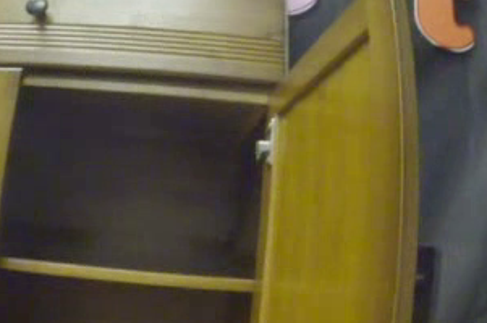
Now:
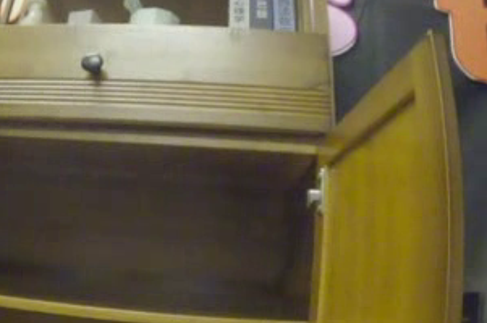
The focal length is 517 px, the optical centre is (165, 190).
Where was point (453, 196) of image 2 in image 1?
[409, 136]
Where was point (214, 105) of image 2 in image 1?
[162, 51]
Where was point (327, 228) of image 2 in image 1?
[276, 182]
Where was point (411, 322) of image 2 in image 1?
[362, 275]
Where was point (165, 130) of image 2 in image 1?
[110, 77]
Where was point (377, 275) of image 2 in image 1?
[326, 227]
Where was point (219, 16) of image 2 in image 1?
out of view
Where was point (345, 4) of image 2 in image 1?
out of view
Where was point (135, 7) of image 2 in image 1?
out of view
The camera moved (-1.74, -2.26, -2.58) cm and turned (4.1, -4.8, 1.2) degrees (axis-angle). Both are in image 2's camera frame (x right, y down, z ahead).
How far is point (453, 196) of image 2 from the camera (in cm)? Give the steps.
Same point in image 1: (409, 136)
Lens distortion: too large to triangulate
Estimated depth ≈ 28.0 cm
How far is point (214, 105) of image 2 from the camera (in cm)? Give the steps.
Same point in image 1: (162, 51)
Lens distortion: too large to triangulate
Estimated depth ≈ 61.4 cm
